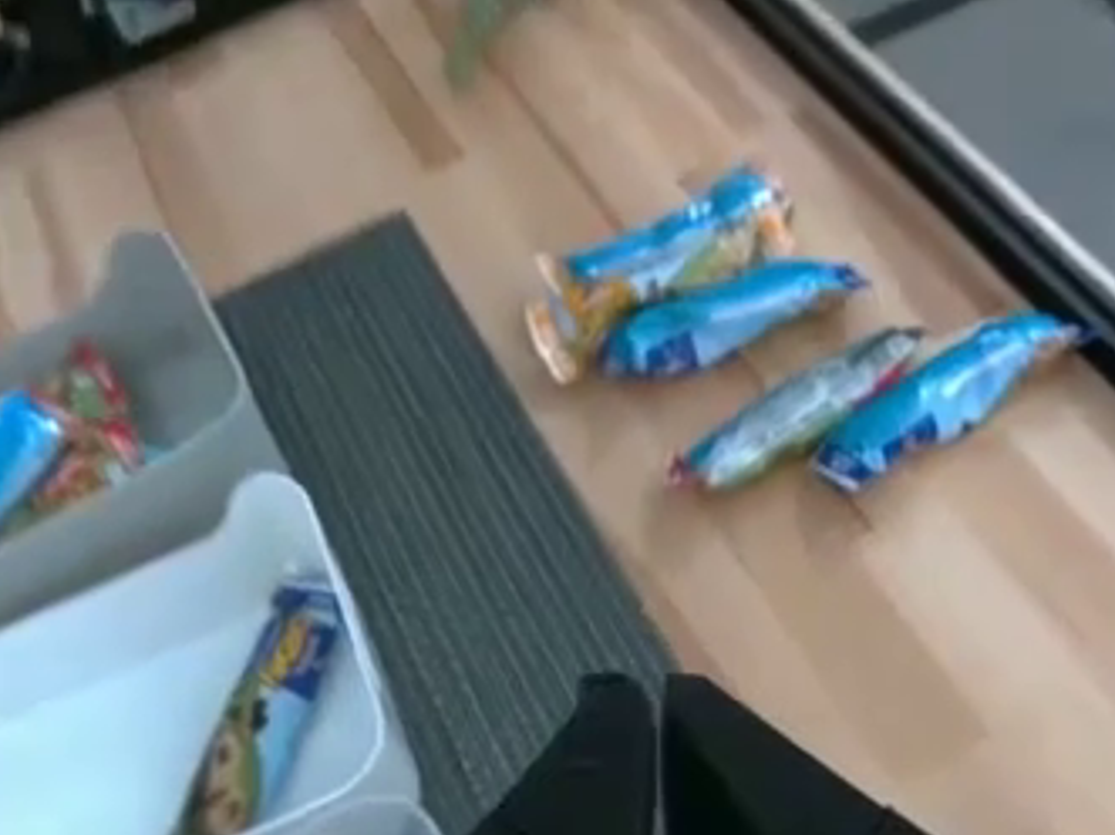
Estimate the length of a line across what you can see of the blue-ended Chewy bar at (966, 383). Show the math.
Actual size ≈ 12.3 cm
Endpoints: (826, 477), (1058, 322)
Size in pixels = √((1058 − 826)² + (477 − 322)²) = 279 px
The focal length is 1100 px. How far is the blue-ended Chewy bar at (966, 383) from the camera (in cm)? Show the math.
Distance = focal length × actual size ÷ size in pixels = 1100 × 12.3 ÷ 279 = 48.5 cm
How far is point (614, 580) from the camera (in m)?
0.468
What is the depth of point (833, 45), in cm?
60.0
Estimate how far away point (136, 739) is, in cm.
45.9
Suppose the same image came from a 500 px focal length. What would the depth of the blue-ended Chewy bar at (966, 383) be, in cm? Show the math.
Distance = focal length × actual size ÷ size in pixels = 500 × 12.3 ÷ 279 = 22.0 cm
